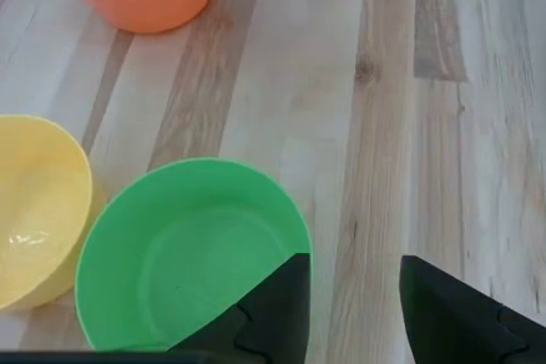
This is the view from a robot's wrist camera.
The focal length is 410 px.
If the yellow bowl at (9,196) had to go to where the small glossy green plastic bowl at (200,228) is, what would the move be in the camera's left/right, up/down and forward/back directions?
13.2 cm right, 2.1 cm down, 1.1 cm back
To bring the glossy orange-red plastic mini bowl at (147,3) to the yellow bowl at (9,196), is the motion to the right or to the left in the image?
Left
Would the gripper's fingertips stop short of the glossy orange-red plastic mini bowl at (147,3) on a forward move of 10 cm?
Yes
